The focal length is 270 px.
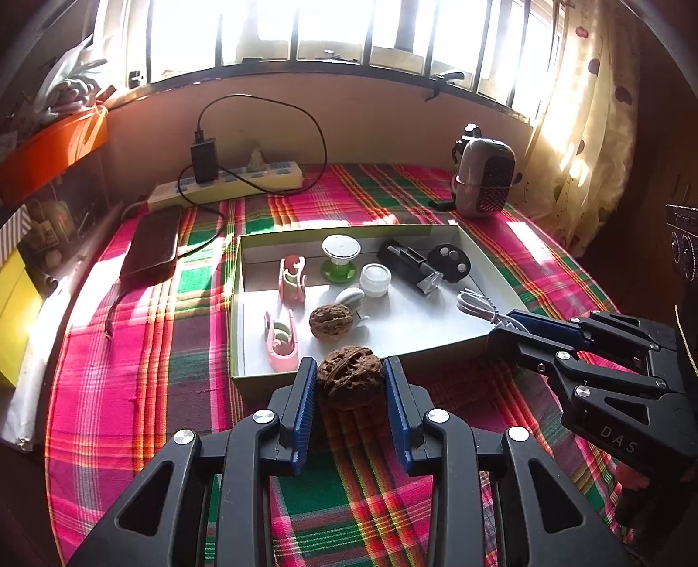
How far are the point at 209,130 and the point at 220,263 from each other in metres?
0.32

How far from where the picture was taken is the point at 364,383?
0.10 metres

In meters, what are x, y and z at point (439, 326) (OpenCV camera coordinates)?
(0.080, 0.026, 0.226)

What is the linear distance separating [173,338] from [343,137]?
473 millimetres

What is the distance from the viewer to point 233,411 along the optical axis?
0.16 meters

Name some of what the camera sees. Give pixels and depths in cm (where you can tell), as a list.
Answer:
- power strip [227,182]: 35.1 cm
- box [244,304]
- heater [484,179]: 33.2 cm

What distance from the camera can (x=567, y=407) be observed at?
0.08 meters

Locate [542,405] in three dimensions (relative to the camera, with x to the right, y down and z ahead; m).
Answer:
(0.168, 0.094, 0.174)

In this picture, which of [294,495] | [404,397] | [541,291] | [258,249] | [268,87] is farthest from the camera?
[268,87]

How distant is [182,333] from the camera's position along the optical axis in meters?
0.20

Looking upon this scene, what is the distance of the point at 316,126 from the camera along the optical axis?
44.0cm

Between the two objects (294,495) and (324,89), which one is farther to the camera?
(324,89)

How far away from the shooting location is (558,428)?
15.7 centimetres

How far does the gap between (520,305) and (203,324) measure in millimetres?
280

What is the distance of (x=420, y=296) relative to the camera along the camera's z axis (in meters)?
0.25

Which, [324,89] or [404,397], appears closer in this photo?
[404,397]

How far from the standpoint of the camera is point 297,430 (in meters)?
0.07

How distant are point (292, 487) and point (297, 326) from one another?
0.12 m
